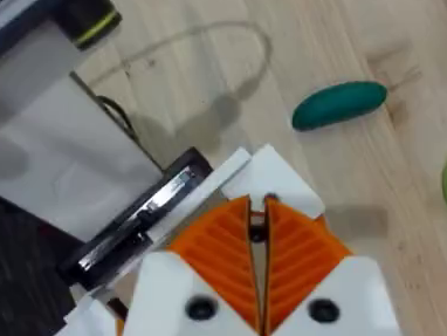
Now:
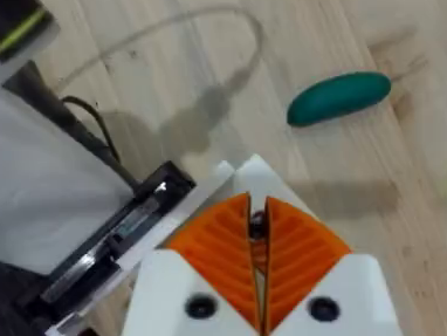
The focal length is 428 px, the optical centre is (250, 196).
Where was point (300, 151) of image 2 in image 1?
[303, 152]
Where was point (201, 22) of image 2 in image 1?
[215, 35]
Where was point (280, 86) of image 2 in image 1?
[285, 93]
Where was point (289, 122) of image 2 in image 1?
[293, 126]
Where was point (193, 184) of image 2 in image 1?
[211, 169]
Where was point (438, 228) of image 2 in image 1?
[430, 225]
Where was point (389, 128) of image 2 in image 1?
[385, 132]
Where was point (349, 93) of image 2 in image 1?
[349, 99]
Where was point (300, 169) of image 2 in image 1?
[303, 168]
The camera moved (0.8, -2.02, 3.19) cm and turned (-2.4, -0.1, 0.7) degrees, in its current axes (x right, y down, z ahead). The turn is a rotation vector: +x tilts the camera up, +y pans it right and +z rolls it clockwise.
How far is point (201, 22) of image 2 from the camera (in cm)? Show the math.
Match in image 1: (215, 35)
Lens distortion: small
With the camera's turn undone = (215, 35) rotated by (2.4, 0.1, -0.7) degrees = (213, 15)
Shift in x = 213 − 201 = 12 px
Pixels from centre = 213 − 250 = -37 px
Depth = (focal length × move right − pixels from centre × move ahead) ÷ shift = (428 × 0.8 − (-37) × 3.19) ÷ 12 = (342.4 − (-118.03)) ÷ 12 = 460.43 ÷ 12 = 38.4 cm
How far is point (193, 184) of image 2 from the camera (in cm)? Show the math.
Match in image 1: (211, 169)
Lens distortion: small
With the camera's turn undone = (211, 169) rotated by (2.4, 0.1, -0.7) degrees = (211, 151)
Shift in y = 151 − 184 = -33 px
Pixels from centre = 151 − 196 = -45 px
Depth = (focal length × move down − pixels from centre × move ahead) ÷ shift = (428 × (-2.02) − (-45) × 3.19) ÷ (-33) = (-864.56 − (-143.55)) ÷ (-33) = -721.01 ÷ (-33) = 21.8 cm
